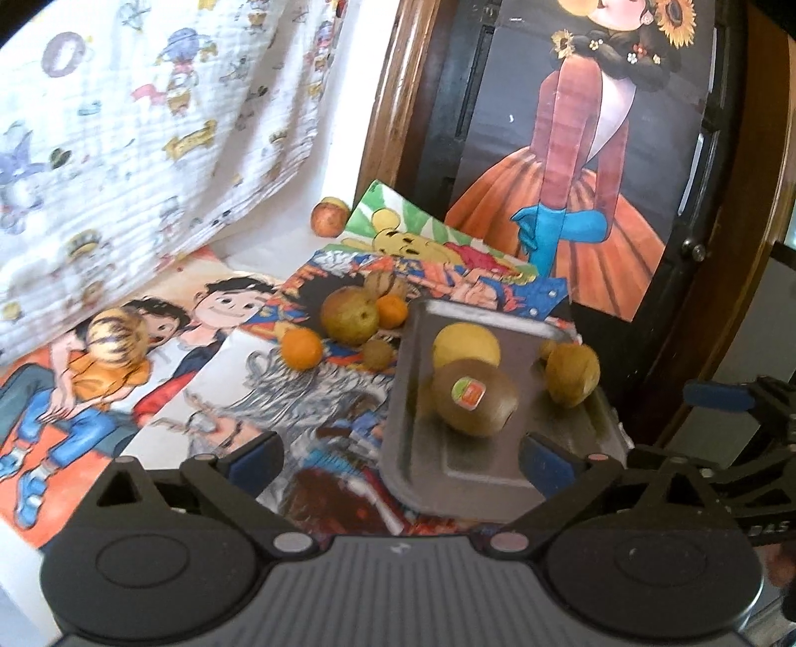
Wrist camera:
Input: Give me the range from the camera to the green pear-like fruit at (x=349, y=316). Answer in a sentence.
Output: The image puts the green pear-like fruit at (x=349, y=316) at a depth of 12.1 inches.
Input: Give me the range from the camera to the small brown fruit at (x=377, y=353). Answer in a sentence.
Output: The image puts the small brown fruit at (x=377, y=353) at a depth of 12.1 inches.
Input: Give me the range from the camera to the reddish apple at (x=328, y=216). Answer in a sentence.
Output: The image puts the reddish apple at (x=328, y=216) at a depth of 23.0 inches.
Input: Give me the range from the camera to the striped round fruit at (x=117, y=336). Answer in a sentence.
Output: The image puts the striped round fruit at (x=117, y=336) at a depth of 8.1 inches.
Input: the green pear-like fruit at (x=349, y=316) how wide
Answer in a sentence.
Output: The green pear-like fruit at (x=349, y=316) has a width of 2.1 inches.
